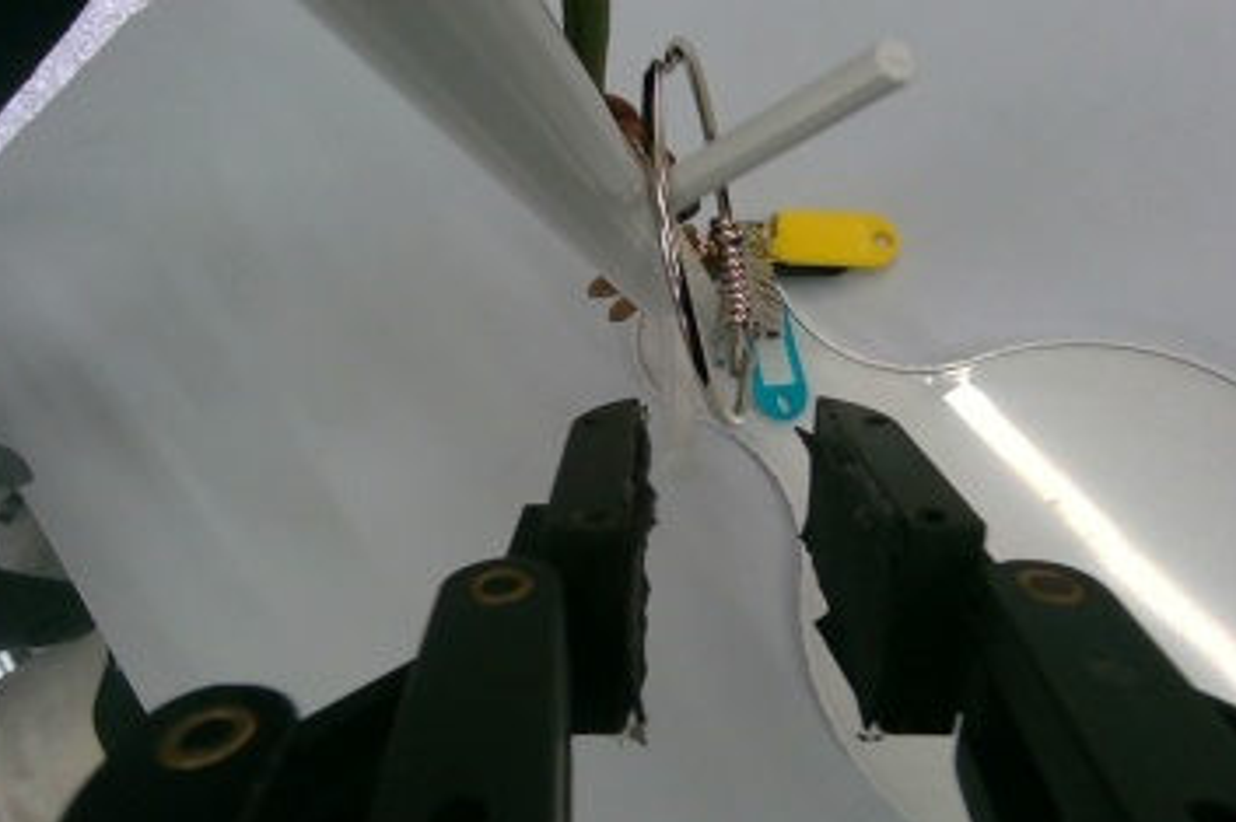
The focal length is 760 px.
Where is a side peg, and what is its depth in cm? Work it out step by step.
Pixel: (789, 113)
Edge pixels: (673, 186), (909, 54)
Size in pixels = sqrt((909 - 673)**2 + (186 - 54)**2) = 270 px
True size ~ 4.4 cm
Distance from the camera = focal length * true size / size in pixels = 760 * 4.4 / 270 = 12.4 cm
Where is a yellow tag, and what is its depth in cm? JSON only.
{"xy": [831, 243], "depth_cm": 25.5}
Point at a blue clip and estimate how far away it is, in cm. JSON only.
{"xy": [775, 383], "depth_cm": 26.1}
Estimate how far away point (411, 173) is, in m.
0.314
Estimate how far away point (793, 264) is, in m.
0.256
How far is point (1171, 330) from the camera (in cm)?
24.1
